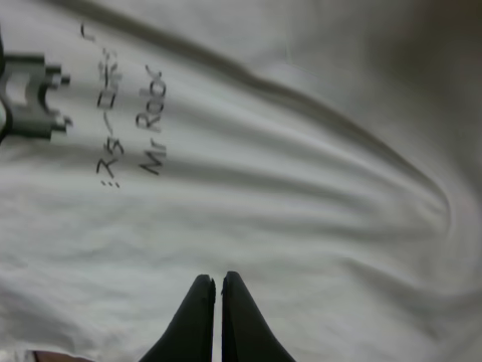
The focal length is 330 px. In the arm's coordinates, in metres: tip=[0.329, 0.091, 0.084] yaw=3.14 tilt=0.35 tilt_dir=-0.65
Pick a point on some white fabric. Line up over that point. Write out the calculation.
White fabric: pixel (369, 220)
Going straight down, the gripper lands at: (265, 208)
Error right in the image ≈ 0.054 m
Error up in the image ≈ -0.003 m
Image right, in the arm's axes = (cos(yaw), sin(yaw)) = (cos(3.14), sin(3.14)) = (-1.000, 0.002)
Image up, in the arm's axes = (-sin(yaw), cos(yaw)) = (-0.002, -1.000)
Move = error right × image right + error up × image up = 0.054 × (-1.000, 0.002) + (-0.003) × (-0.002, -1.000) = (-0.054, 0.003) m
New position = tip + move = (0.329, 0.091) + (-0.054, 0.003) = (0.275, 0.094) m
Distance to move = √((-0.054)² + 0.003²) = 0.054 m
Already lined up (within 0.02 m)? 0.054 ≥ 0.02, so no
